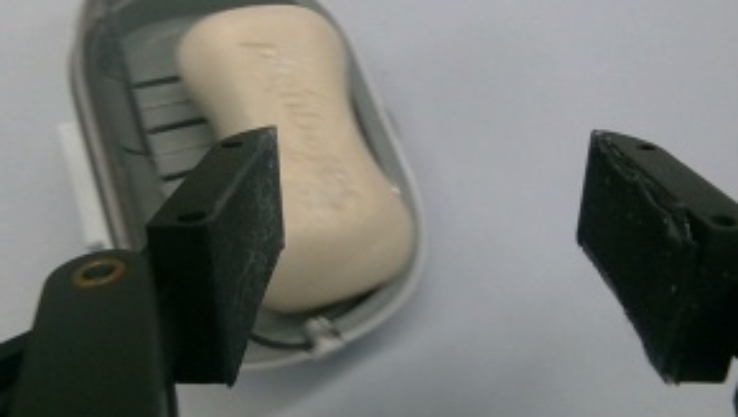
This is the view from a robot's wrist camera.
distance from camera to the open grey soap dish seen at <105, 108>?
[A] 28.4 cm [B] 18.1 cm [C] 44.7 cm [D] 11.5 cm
B
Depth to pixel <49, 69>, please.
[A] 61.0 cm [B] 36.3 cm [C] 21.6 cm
C
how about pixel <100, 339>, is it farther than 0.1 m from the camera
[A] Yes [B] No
B
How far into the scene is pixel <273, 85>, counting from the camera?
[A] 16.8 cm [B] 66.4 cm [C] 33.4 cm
A
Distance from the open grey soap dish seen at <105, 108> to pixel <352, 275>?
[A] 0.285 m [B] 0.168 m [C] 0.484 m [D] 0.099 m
D
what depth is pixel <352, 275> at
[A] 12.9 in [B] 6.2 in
B
